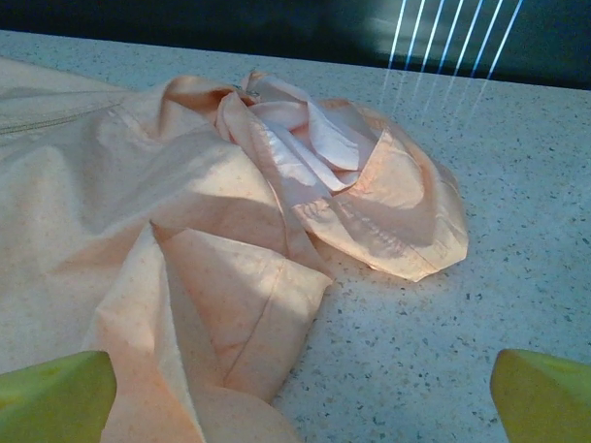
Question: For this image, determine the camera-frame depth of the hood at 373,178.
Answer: Somewhere near 22.2 centimetres.

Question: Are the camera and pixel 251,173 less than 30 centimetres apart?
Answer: yes

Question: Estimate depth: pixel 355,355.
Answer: Depth: 17.8 centimetres.

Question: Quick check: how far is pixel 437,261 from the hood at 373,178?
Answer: approx 5.9 centimetres

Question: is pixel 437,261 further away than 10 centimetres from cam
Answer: yes

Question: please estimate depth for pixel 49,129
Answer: The camera is 25.2 centimetres from pixel 49,129.

